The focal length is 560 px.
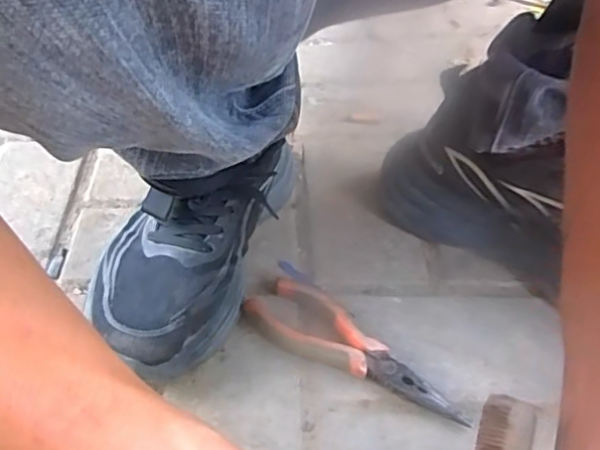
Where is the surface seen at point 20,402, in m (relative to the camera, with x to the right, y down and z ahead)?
(-0.077, 0.049, 0.140)

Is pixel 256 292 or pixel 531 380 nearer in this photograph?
pixel 531 380

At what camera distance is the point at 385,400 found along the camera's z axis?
36.1 cm

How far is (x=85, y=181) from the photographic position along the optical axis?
514 mm

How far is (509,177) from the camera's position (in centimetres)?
40.2

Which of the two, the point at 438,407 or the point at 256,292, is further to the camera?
the point at 256,292

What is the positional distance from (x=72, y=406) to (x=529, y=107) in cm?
31.6

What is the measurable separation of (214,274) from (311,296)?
0.272 ft

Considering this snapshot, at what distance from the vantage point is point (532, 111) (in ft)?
1.202

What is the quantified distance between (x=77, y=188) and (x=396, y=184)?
0.282 metres

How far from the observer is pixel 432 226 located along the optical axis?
46.4cm

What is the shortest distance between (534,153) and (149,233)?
0.255m

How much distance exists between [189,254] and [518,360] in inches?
8.98

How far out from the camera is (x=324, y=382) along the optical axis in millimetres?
370

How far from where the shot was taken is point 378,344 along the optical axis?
377 mm

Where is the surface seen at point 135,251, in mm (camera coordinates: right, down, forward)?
(-116, 20, 381)

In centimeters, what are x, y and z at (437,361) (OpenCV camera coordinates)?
(8.8, 9.2, 38.3)

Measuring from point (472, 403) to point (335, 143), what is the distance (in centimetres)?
28.0

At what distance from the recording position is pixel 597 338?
0.185 meters

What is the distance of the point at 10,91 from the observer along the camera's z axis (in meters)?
0.138
